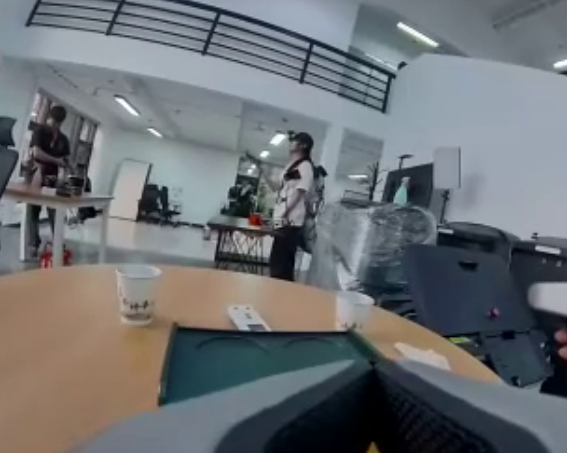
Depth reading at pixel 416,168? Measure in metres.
about 2.82 m
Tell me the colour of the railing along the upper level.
The railing along the upper level is black.
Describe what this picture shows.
A round table with paper cups, a small white device and a dark green flat object stands in a bright indoor space, with two people standing further back and a plastic-wrapped object to the right.
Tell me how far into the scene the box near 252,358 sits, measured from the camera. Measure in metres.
about 0.31 m
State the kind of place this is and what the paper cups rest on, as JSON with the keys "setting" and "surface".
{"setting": "indoor office or workshop space", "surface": "round wooden-looking table"}
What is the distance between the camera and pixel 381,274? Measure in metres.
about 1.28 m
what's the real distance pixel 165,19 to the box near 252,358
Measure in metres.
about 4.98 m
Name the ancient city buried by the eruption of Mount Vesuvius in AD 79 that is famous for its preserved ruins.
Pompeii
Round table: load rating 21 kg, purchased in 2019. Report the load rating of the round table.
The round table has a load rating of 21 kg.
